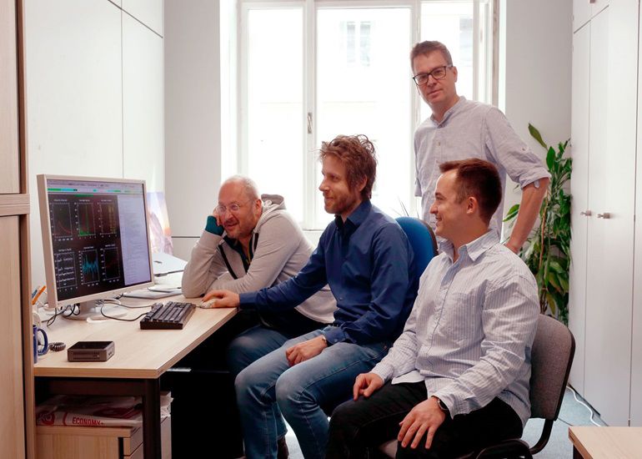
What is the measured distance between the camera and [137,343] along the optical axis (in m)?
1.92

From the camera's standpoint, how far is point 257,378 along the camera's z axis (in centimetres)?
222

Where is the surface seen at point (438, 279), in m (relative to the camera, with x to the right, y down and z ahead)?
(0.34, 0.14, 1.88)

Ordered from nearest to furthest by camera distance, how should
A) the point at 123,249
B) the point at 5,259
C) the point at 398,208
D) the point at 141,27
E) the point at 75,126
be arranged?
the point at 5,259 < the point at 123,249 < the point at 75,126 < the point at 141,27 < the point at 398,208

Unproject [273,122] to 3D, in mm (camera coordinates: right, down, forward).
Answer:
(-355, -794, 4820)

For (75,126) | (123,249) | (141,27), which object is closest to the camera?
(123,249)

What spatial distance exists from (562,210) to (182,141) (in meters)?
2.51

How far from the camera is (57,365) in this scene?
1.69 meters

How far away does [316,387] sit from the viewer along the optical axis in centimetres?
203

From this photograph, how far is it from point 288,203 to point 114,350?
3086 millimetres

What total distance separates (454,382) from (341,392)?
0.56 meters

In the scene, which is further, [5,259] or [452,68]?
[452,68]

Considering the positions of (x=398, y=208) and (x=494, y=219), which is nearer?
(x=494, y=219)

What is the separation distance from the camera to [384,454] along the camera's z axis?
1688 mm

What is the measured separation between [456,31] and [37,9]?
9.73 feet

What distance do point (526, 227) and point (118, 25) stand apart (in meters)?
2.42

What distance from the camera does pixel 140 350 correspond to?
1843 mm

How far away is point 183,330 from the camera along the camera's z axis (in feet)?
6.88

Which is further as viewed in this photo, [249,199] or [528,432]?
[528,432]

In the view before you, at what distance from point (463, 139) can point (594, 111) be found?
1.16 meters

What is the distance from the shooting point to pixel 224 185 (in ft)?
9.05

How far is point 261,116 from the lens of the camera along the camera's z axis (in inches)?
190

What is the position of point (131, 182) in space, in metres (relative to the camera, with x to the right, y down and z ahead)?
(-0.74, -0.18, 2.53)
